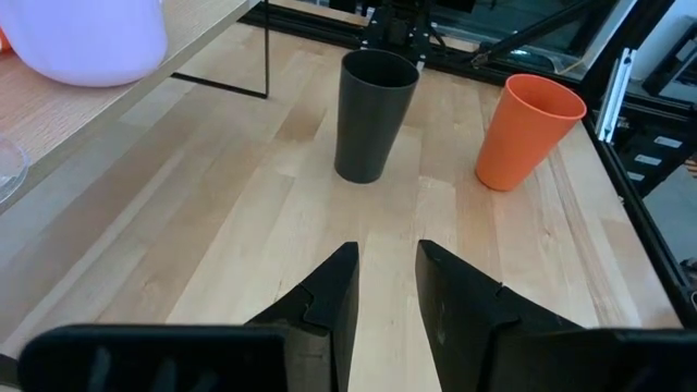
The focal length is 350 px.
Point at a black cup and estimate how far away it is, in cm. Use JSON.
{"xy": [378, 74], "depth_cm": 37.6}
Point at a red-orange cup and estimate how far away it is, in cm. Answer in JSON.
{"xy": [526, 124], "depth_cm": 36.5}
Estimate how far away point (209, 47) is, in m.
0.580
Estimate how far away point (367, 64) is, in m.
0.368
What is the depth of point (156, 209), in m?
0.344
